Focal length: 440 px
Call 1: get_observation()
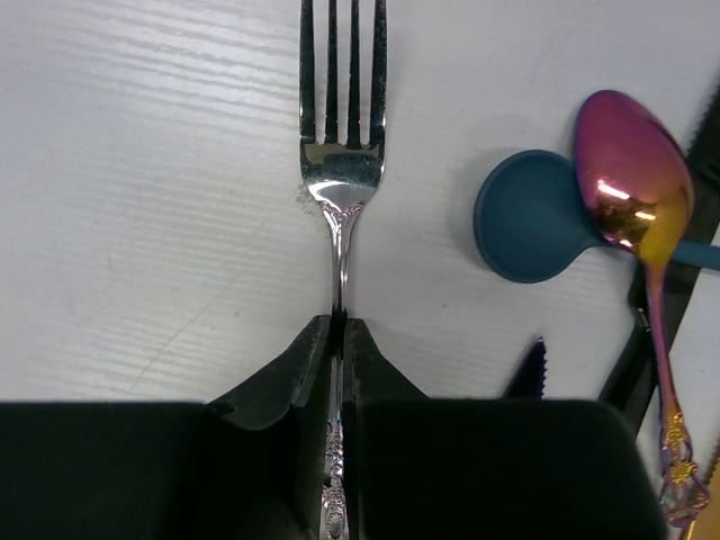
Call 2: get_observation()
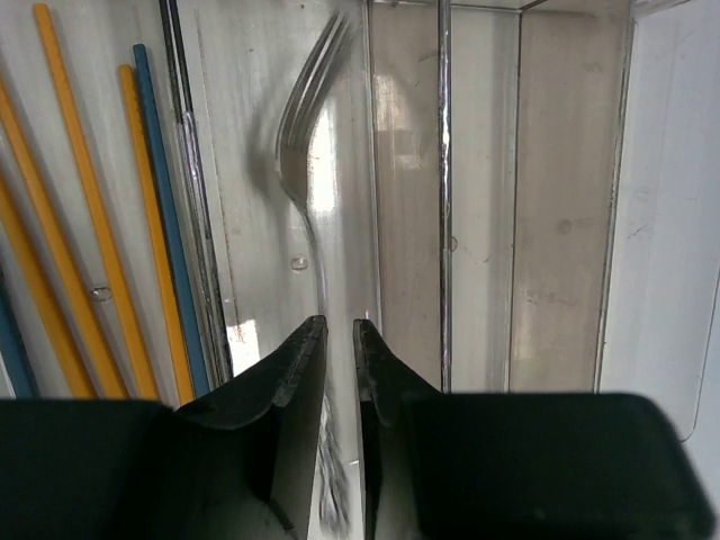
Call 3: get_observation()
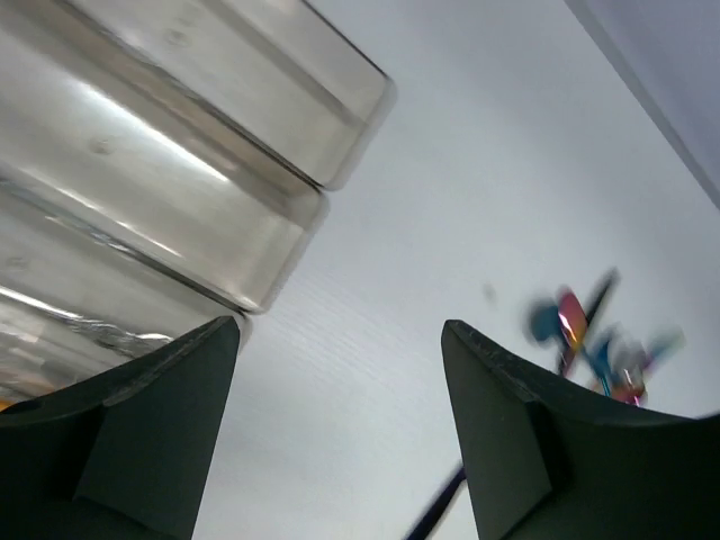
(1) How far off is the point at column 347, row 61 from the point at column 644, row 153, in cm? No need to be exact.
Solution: 33
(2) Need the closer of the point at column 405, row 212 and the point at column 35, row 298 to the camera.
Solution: point at column 35, row 298
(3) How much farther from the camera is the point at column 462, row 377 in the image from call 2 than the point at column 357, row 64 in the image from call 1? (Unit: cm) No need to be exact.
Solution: 12
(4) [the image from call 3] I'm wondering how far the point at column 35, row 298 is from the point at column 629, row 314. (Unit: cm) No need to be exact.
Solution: 51
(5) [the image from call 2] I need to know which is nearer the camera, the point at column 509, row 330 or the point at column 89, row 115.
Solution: point at column 89, row 115
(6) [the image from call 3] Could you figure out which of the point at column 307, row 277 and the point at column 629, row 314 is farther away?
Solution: point at column 629, row 314
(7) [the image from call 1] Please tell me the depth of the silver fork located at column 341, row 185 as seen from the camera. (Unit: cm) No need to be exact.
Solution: 14
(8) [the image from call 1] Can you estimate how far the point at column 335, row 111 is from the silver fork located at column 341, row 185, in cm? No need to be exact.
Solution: 2
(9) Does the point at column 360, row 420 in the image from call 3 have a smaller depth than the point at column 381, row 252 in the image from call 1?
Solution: No.
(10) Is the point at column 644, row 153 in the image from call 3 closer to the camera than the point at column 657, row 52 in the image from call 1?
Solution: No.
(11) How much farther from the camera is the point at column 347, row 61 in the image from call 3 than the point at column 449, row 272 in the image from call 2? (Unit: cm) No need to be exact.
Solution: 8
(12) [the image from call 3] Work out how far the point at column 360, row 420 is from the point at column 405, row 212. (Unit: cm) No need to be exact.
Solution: 16
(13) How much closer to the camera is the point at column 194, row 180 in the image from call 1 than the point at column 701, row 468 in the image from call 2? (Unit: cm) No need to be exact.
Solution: 23
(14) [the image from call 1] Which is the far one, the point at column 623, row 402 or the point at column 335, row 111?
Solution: point at column 623, row 402
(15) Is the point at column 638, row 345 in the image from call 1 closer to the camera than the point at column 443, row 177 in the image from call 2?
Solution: Yes.
